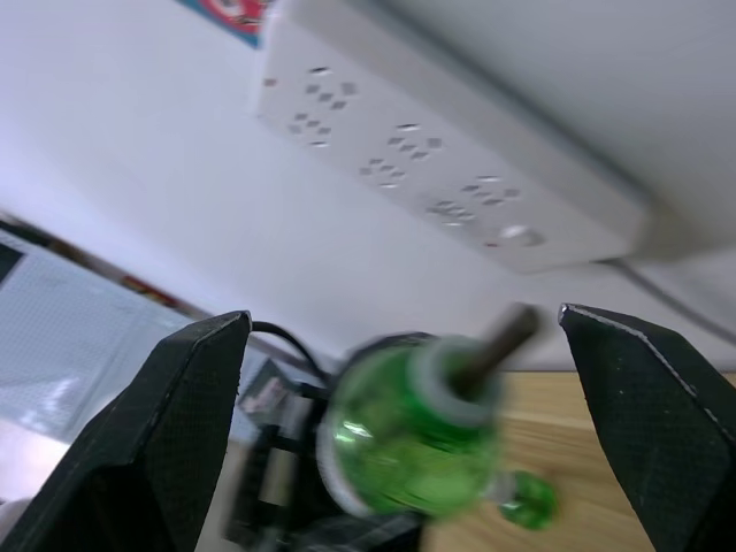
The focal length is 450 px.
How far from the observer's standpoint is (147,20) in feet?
0.828

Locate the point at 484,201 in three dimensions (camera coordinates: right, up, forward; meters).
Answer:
(0.057, 0.036, 0.220)

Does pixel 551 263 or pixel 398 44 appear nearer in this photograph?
pixel 398 44

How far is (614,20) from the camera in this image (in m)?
0.149

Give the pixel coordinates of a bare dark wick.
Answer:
(510,339)

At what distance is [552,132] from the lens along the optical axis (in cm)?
18.3

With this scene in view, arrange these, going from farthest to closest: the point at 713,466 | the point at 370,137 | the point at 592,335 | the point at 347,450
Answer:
the point at 370,137 > the point at 347,450 > the point at 592,335 > the point at 713,466

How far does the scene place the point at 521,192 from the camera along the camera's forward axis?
0.202 metres

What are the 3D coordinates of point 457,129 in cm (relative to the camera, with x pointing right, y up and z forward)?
(3.6, 6.0, 18.4)

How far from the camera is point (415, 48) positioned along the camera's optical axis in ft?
0.546

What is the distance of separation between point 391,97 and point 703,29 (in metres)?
0.105

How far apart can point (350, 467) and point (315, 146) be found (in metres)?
0.172

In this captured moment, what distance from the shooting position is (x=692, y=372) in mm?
68

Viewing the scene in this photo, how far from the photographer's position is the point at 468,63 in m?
0.177

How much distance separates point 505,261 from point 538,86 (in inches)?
4.40

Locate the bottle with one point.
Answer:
(396, 443)

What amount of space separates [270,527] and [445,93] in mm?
167

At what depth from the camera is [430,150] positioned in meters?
0.202

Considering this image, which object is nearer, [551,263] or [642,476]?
[642,476]
